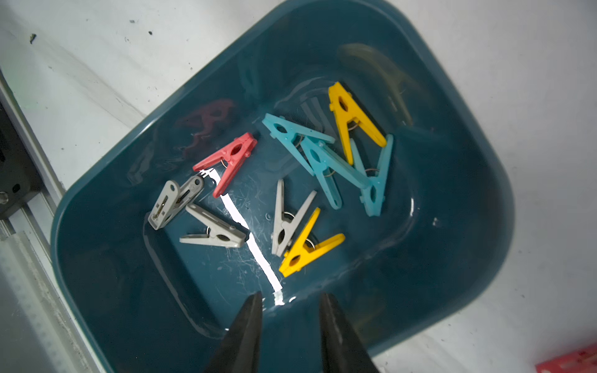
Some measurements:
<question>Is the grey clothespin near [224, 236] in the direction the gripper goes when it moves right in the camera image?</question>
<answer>no</answer>
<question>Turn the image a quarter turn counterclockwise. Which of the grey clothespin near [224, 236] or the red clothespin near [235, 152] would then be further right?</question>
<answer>the grey clothespin</answer>
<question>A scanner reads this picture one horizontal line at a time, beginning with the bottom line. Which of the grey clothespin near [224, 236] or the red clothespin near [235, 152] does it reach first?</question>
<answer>the grey clothespin</answer>
